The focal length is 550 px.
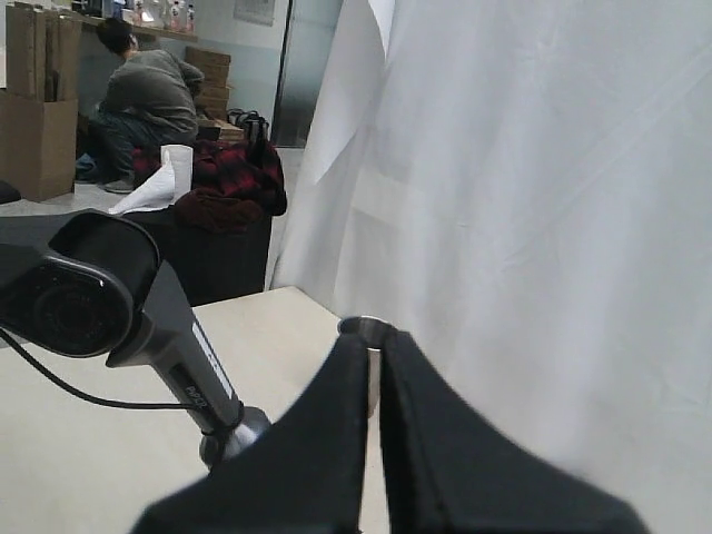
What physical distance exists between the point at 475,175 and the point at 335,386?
730 millimetres

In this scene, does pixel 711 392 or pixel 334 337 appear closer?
pixel 711 392

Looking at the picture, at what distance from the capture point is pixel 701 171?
0.612m

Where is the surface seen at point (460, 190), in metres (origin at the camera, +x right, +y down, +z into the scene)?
(0.154, -0.080, 0.806)

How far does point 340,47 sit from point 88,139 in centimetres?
344.9

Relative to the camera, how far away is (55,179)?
352.3 centimetres

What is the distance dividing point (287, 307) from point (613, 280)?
0.573m

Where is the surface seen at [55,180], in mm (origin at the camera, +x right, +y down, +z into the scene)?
(-1911, -412, 3526)

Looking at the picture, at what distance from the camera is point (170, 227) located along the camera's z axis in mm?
987

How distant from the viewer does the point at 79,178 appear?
12.473 feet

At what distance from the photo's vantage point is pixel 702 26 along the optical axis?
59.9cm

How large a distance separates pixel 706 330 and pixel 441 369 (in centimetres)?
37.8

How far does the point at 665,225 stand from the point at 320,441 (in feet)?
2.212

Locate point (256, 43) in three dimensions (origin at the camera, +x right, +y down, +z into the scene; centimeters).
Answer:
(-93.5, -191.1, 522.7)

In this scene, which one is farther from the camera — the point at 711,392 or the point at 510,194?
the point at 510,194

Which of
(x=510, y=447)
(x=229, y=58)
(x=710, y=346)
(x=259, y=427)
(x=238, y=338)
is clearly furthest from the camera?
(x=229, y=58)

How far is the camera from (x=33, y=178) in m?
3.421

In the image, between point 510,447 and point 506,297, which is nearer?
point 510,447

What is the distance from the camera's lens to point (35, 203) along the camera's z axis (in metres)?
3.450

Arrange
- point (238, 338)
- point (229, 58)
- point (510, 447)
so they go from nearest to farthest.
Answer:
point (510, 447) < point (238, 338) < point (229, 58)

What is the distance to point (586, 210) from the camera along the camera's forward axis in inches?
27.27

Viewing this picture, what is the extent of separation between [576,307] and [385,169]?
36.2cm

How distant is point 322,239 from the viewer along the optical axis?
1025mm
